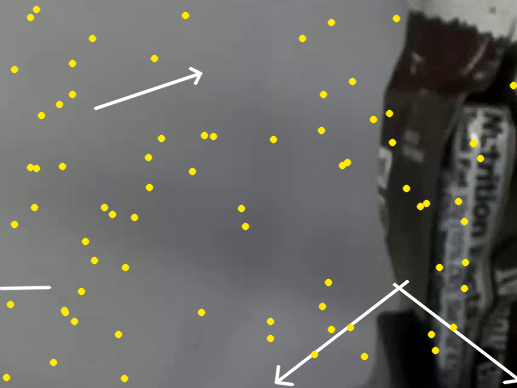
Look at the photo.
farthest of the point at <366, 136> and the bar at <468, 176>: The point at <366, 136>.
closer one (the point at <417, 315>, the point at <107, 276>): The point at <417, 315>.
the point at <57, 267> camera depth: 22.1 cm.
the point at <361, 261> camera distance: 21.0 cm.
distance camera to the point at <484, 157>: 12.9 cm.
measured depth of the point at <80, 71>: 20.3 cm.
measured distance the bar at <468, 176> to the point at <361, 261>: 8.3 cm.
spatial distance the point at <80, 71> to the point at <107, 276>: 5.0 cm.
